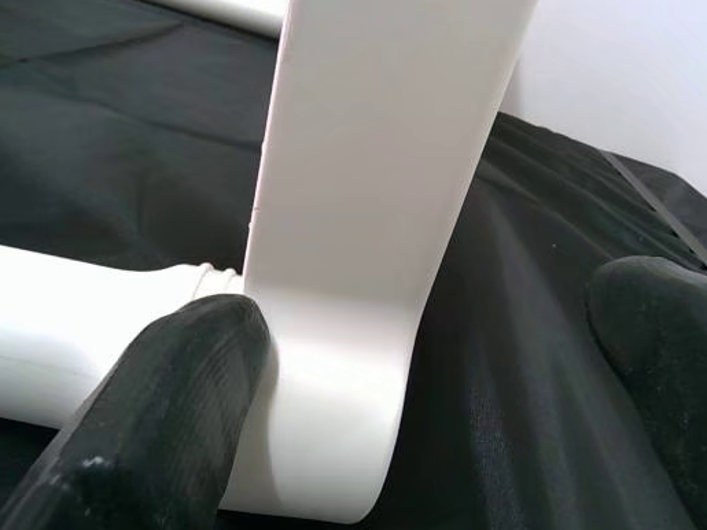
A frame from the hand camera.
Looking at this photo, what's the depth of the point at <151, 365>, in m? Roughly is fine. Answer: 0.07m.
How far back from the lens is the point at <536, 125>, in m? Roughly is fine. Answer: 0.59m.
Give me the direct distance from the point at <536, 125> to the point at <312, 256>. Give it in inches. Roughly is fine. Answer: 22in.
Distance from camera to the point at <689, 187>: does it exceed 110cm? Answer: No.
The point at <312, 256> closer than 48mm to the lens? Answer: No.
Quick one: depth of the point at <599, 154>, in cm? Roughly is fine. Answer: 59cm.
